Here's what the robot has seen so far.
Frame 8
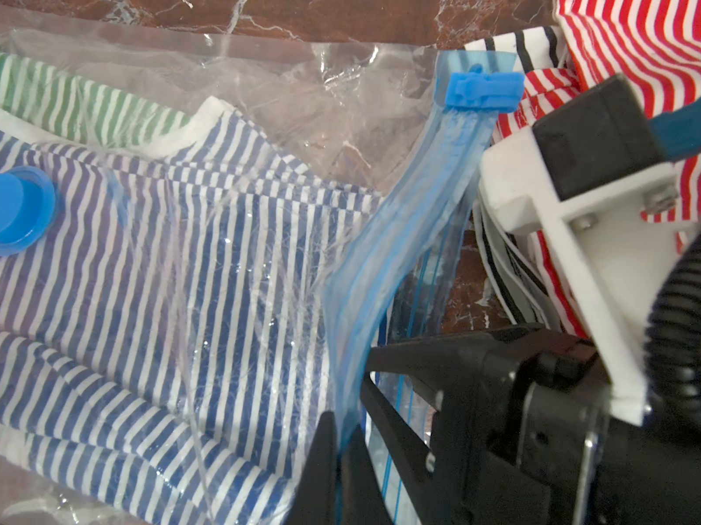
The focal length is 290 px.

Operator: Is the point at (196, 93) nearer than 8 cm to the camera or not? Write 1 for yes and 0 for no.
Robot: 0
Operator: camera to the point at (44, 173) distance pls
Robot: 17.3 cm
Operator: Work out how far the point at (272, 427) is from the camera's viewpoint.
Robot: 17.0 cm
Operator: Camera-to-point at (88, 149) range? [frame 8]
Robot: 18.4 cm
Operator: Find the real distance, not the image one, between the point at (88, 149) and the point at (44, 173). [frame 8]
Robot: 2.8 cm
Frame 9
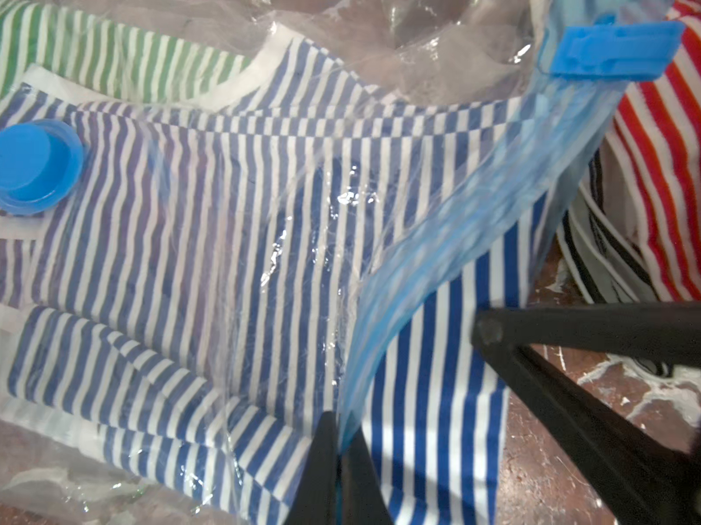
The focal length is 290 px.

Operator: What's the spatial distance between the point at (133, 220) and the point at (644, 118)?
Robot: 24.9 cm
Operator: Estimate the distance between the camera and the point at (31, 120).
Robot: 15.8 cm
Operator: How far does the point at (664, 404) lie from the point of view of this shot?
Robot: 16.1 cm
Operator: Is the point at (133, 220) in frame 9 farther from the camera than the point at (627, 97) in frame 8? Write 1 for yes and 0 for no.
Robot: 1
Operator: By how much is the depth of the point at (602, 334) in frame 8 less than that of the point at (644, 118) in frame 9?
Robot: 6.4 cm
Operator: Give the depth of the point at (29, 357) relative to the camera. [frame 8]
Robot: 16.6 cm
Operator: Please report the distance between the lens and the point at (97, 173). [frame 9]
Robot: 15.4 cm
